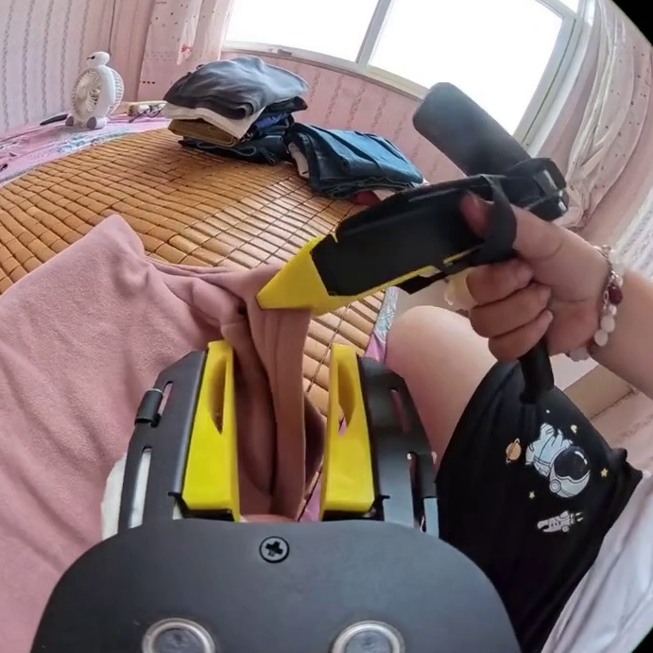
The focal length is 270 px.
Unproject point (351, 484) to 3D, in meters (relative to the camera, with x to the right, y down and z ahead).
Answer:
(0.008, 0.042, 0.065)

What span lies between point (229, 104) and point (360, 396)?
1.640 ft

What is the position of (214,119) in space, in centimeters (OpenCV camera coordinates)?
(-17.9, -37.0, 35.9)

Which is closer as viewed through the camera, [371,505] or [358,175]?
[371,505]

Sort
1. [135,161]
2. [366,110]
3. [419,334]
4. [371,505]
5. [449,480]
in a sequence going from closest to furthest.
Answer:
[371,505] → [449,480] → [419,334] → [135,161] → [366,110]

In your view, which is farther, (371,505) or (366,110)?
(366,110)

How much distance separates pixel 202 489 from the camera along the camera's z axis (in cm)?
5.6

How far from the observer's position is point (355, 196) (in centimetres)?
49.2

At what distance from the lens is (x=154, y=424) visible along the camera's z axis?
2.76 inches

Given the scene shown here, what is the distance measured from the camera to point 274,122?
458 mm

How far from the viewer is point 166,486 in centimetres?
5.3

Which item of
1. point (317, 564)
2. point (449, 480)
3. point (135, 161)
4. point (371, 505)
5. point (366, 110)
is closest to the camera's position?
point (317, 564)

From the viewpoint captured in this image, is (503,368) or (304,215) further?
(304,215)

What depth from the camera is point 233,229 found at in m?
0.314

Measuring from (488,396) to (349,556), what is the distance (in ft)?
0.667

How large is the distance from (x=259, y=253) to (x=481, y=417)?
0.277 metres

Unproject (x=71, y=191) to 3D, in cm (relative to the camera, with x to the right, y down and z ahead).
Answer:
(-40.2, -23.4, 26.9)

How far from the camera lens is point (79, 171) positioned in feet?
1.023

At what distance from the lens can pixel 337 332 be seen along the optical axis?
258mm

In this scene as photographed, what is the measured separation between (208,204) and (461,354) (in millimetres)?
371

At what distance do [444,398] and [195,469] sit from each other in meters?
0.216

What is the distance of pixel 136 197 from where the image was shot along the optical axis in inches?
11.98

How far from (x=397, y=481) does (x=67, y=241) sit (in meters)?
0.384
